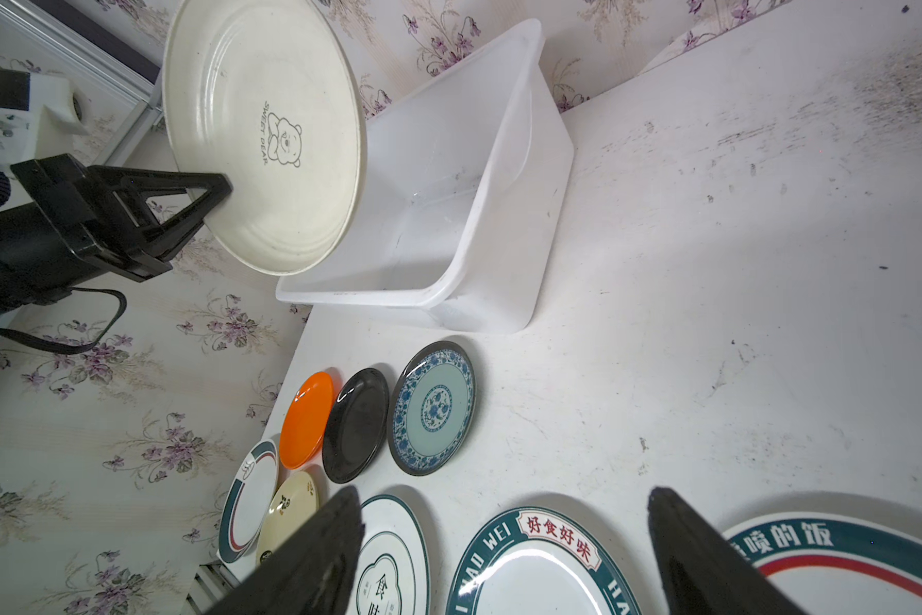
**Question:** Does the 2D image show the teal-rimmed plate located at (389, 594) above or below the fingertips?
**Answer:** Below.

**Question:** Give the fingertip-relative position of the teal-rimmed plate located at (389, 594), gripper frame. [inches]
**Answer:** Left: 4.7 in, down: 13.3 in, forward: 5.6 in.

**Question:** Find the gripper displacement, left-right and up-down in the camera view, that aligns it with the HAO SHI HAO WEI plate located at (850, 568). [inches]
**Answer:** Right: 7.7 in, down: 4.7 in.

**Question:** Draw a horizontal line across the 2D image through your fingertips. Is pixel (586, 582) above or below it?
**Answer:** Below.

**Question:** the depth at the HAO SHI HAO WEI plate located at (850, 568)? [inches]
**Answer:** 7.6 in.

